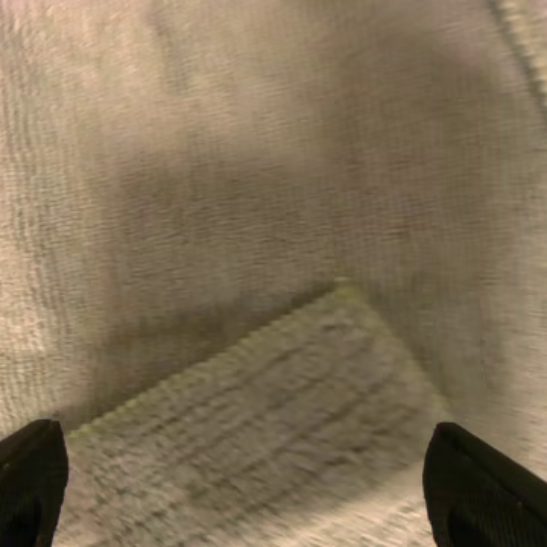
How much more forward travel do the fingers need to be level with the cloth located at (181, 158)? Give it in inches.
About 1.9 in.
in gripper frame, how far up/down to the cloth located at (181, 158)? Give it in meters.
0.045 m up.
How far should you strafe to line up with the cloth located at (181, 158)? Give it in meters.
0.014 m left.
